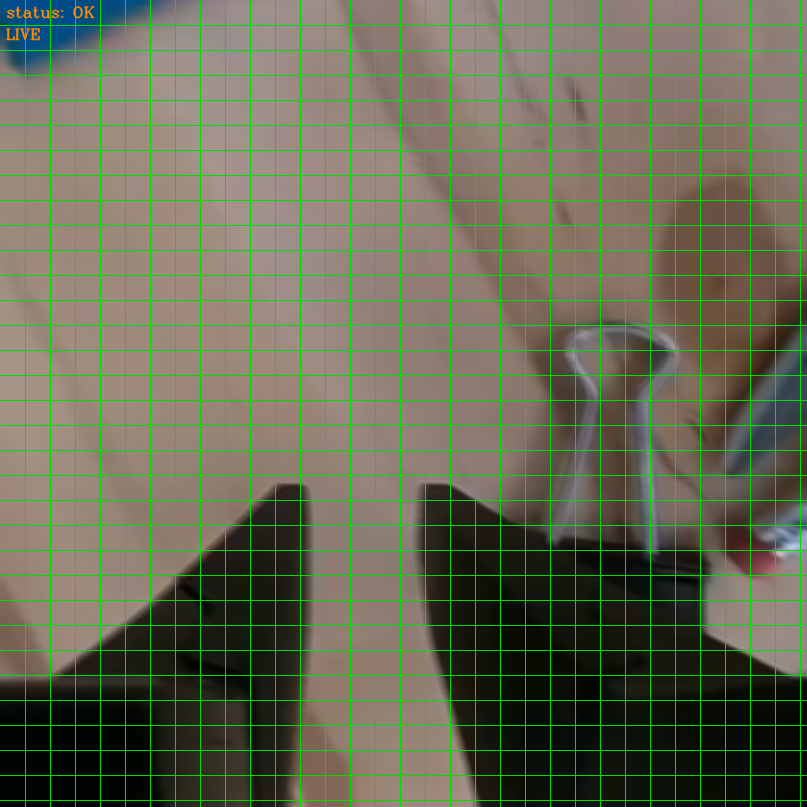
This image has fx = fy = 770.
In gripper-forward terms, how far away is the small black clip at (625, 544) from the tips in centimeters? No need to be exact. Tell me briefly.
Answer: Close to 1 cm.
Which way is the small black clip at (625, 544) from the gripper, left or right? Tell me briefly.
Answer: The small black clip at (625, 544)? right.
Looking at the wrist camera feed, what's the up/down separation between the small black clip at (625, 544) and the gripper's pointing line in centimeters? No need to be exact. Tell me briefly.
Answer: Looks like 1 cm down.
